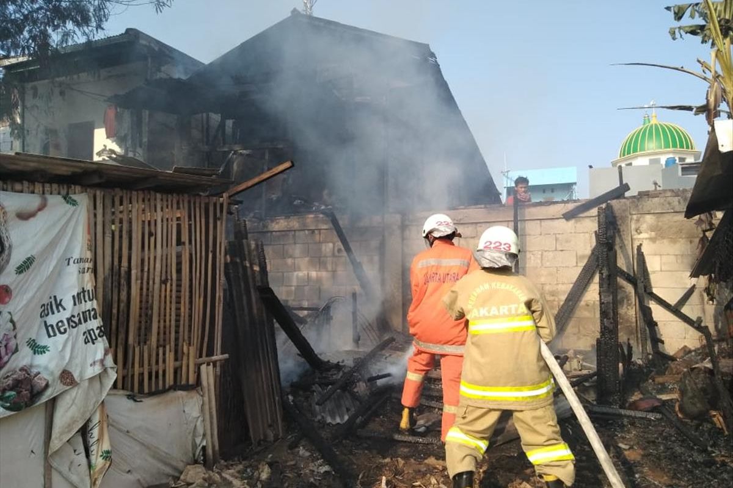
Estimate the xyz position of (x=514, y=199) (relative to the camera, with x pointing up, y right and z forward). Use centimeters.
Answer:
(77, 256, 865)

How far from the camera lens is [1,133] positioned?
17000mm

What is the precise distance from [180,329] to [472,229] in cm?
577

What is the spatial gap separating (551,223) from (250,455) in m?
6.01

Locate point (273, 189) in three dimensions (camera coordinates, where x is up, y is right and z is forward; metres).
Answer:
(1.32, -2.24, 11.98)

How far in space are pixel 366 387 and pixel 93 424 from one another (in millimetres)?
3140

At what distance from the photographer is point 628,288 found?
307 inches

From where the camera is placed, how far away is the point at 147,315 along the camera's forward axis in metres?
4.15

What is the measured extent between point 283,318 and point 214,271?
121 centimetres

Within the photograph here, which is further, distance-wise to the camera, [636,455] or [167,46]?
[167,46]

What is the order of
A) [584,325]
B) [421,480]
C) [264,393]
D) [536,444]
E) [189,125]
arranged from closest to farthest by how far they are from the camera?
[536,444] < [421,480] < [264,393] < [584,325] < [189,125]

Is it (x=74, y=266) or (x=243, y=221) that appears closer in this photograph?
(x=74, y=266)

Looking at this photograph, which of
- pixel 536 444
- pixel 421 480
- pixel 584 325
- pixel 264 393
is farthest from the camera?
pixel 584 325

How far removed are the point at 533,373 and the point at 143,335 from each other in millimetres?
3054

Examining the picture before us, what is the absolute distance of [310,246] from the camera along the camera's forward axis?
392 inches

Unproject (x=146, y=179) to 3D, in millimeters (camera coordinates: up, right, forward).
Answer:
(524, -1768, 4004)

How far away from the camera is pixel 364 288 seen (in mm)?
9352

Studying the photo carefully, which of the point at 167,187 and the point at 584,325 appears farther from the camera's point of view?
the point at 584,325

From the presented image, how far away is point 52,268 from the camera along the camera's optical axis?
351 cm

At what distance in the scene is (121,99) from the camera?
12.1 metres

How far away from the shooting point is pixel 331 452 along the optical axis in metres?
4.62

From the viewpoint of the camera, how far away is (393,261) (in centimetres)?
933

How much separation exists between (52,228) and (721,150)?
4.57 m
